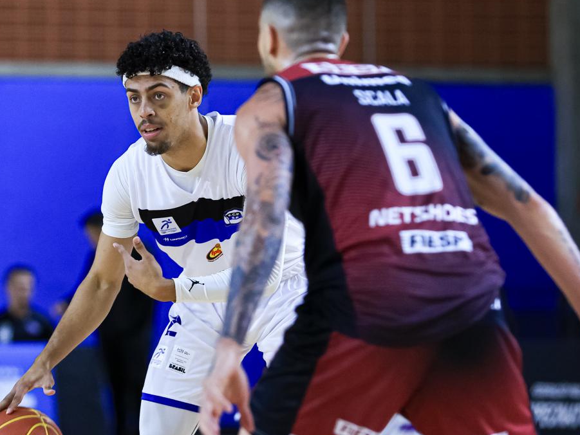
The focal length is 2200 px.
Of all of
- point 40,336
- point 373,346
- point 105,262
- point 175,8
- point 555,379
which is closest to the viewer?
point 373,346

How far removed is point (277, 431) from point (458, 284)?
2.02ft

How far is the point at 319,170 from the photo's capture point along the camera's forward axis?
19.2ft

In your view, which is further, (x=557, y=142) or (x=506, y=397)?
(x=557, y=142)

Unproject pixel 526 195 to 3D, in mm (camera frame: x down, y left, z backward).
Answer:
(-60, -661, -6145)

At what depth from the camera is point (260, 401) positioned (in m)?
5.75

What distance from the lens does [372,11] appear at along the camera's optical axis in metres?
25.5

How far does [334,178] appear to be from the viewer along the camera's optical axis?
19.0 ft

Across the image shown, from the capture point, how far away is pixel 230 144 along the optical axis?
9.10 meters

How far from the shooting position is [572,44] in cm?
2596

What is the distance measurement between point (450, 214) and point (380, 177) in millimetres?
236

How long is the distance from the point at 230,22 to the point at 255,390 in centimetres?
1924

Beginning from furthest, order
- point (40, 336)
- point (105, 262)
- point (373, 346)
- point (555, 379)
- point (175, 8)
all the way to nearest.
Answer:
point (175, 8)
point (40, 336)
point (555, 379)
point (105, 262)
point (373, 346)

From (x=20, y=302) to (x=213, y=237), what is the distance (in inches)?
462

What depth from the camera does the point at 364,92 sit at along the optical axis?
6.00 meters

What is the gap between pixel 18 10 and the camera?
2407cm

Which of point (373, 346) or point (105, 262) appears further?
point (105, 262)

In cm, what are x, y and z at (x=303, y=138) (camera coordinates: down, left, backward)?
(-21, -4, -586)

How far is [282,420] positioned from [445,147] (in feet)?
2.98

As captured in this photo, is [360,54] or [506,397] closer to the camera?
[506,397]

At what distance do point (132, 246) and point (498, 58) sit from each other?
17.1m

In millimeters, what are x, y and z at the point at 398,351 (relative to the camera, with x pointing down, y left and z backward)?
(348, -281, -5698)

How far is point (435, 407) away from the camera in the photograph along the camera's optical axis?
5.81 m
